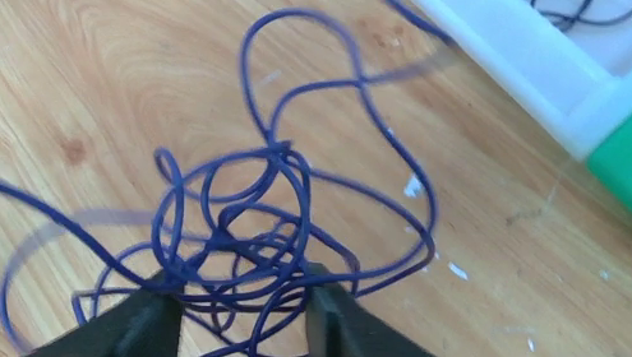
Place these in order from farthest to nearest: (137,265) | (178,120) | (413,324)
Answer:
(178,120) → (137,265) → (413,324)

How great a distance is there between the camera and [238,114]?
10.83 inches

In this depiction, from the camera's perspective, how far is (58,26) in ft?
1.05

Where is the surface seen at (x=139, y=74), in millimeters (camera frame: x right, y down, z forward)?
(-96, -57, 295)

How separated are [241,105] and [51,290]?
129 millimetres

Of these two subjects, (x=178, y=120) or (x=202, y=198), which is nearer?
(x=202, y=198)

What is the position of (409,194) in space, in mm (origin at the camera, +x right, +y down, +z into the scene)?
(40, 7, 245)

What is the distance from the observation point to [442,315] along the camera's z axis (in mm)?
222

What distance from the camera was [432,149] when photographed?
25.3 cm

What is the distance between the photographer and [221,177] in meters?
0.26

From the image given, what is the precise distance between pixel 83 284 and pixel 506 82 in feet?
0.68

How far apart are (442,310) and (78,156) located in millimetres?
194

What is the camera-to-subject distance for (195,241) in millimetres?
248

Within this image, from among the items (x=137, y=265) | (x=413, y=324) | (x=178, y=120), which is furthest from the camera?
(x=178, y=120)

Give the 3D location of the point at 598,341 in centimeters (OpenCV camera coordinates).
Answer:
(10.5, 6.1, 21.1)

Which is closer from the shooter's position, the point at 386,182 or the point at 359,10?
the point at 386,182

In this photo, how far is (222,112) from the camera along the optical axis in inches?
10.90

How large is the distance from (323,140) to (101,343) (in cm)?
18.7

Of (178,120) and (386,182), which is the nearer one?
(386,182)

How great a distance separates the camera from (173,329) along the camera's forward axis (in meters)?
0.12

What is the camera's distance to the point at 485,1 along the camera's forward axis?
0.23 m

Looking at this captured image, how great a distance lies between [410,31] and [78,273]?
20.1cm

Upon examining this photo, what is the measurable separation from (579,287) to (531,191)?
43 mm
